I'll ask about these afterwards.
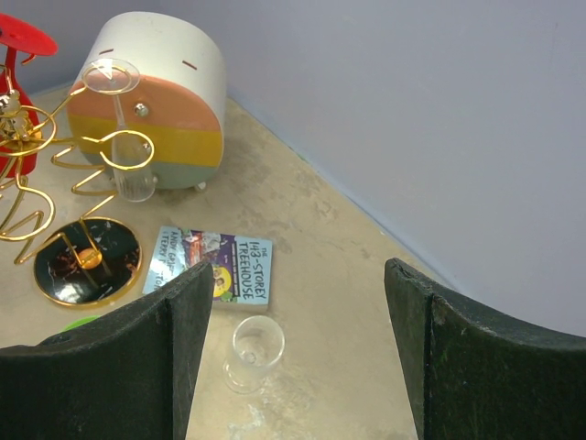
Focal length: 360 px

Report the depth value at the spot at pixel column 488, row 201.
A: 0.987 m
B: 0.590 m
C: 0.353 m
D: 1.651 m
B
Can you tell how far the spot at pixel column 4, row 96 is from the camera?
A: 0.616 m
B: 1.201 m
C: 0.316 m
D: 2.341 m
C
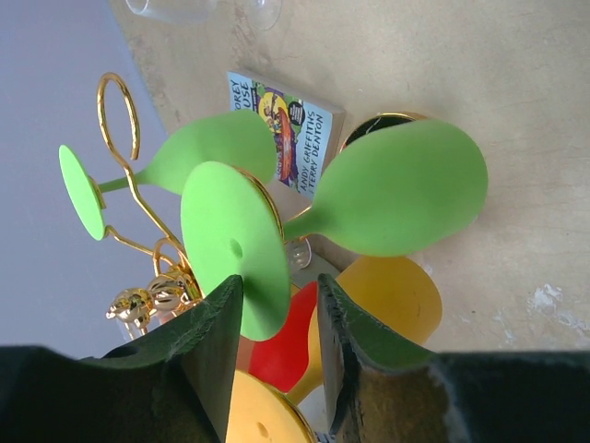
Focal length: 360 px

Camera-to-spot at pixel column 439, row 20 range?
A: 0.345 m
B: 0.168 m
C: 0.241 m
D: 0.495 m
A
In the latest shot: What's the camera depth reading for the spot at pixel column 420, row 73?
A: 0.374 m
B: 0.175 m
A
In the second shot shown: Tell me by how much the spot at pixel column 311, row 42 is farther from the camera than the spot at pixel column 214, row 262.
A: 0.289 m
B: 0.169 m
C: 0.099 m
A
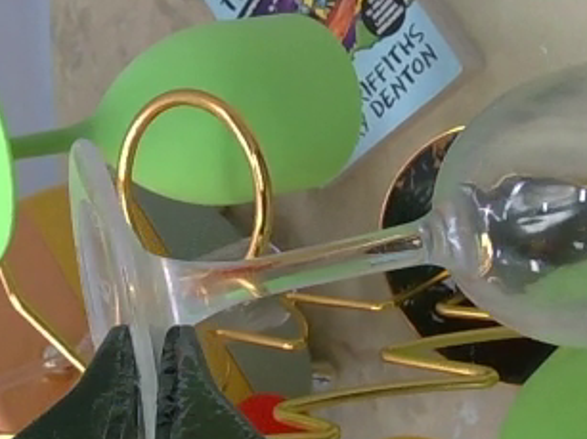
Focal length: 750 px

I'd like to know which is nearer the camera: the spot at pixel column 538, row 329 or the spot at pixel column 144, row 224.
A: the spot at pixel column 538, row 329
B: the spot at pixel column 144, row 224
A
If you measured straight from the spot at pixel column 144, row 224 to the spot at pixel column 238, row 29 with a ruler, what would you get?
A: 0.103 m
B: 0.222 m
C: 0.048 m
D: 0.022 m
B
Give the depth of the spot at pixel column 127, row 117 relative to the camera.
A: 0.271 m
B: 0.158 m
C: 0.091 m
A
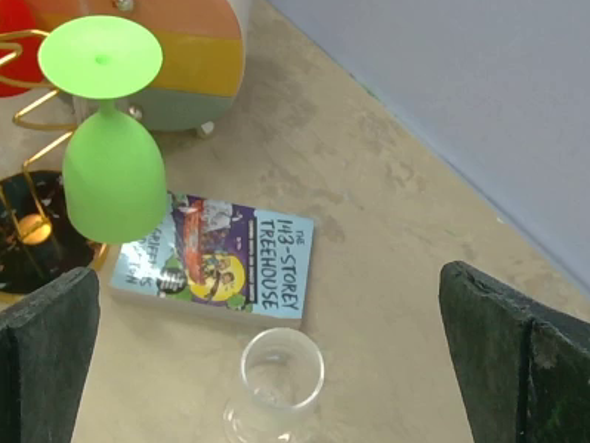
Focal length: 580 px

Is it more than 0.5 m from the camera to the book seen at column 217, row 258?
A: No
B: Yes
B
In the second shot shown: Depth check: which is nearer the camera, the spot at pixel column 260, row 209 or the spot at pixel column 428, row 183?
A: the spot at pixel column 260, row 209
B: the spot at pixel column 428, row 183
A
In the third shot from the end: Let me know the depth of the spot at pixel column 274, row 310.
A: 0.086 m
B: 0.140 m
B
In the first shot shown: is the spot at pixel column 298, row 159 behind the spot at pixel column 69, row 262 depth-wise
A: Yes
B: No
A
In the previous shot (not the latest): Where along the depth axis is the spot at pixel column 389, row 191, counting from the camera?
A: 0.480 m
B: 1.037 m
A
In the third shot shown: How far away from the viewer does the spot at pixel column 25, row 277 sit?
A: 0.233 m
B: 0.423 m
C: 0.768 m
B
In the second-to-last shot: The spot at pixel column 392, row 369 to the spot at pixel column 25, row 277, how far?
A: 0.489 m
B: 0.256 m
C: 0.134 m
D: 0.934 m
B
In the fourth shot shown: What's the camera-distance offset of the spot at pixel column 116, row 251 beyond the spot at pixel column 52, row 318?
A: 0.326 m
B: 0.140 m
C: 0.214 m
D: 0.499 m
D
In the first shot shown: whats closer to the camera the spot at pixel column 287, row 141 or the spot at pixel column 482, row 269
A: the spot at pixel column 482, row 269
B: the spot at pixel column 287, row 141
A
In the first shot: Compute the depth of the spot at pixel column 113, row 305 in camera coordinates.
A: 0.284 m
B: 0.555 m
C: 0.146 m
B
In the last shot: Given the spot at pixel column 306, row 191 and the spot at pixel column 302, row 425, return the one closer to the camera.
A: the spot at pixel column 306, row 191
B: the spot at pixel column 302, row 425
B
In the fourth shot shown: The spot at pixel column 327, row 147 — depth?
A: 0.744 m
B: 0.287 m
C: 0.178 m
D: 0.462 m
A
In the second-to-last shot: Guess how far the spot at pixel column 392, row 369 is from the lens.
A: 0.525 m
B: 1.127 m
A
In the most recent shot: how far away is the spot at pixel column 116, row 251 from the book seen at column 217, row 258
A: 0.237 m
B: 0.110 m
B
